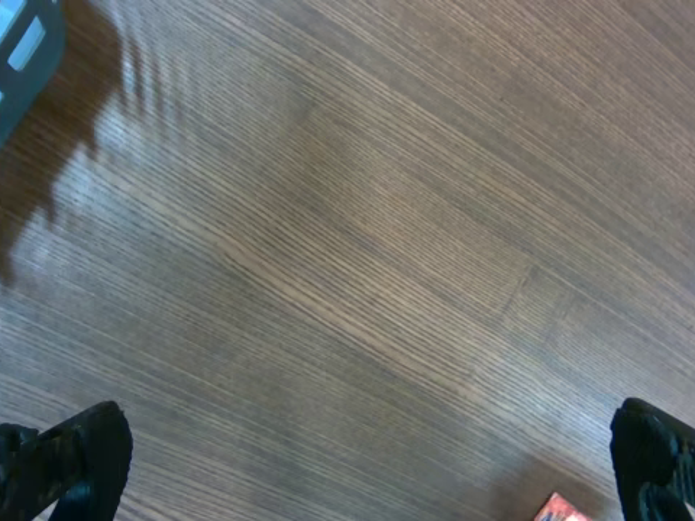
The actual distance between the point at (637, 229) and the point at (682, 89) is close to 109 millimeters.
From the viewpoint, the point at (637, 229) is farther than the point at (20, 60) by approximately 105 millimeters.
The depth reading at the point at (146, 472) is 241 millimeters.
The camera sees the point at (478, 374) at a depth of 280 millimeters.
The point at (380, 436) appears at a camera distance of 266 millimeters.
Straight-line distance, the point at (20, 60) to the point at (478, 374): 274 millimeters.
